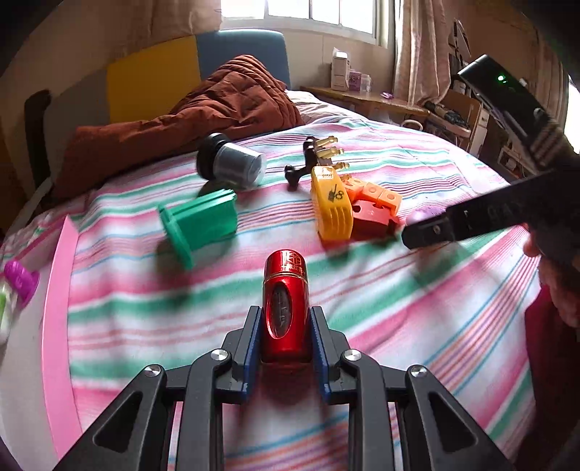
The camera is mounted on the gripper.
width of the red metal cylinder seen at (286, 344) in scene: 2 centimeters.
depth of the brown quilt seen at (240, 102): 36 centimeters.
